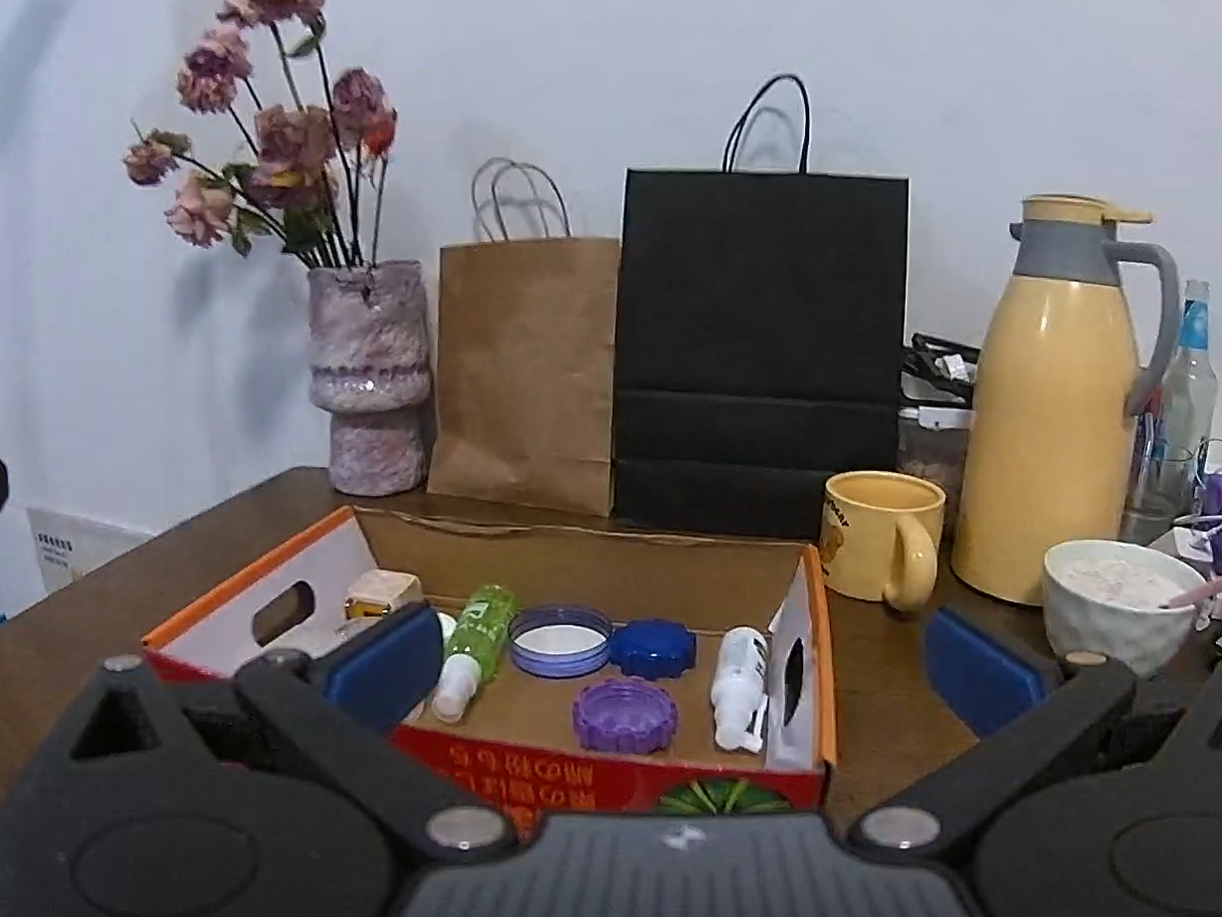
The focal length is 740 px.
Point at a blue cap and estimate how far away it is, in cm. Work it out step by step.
Pixel: (654, 649)
Edges: (609, 649), (695, 649)
Size in pixels = 695 − 609 = 86 px
Physical size ≈ 5.2 cm
Distance = focal length × physical size ÷ size in pixels = 740 × 5.2 ÷ 86 = 44.7 cm
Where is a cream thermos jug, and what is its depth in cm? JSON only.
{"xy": [1063, 388], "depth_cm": 48.8}
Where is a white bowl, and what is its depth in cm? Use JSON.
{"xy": [1140, 636], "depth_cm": 37.2}
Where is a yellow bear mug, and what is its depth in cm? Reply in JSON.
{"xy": [881, 519], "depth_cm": 52.4}
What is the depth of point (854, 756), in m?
0.36
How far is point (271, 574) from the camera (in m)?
0.40
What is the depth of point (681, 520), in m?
0.68
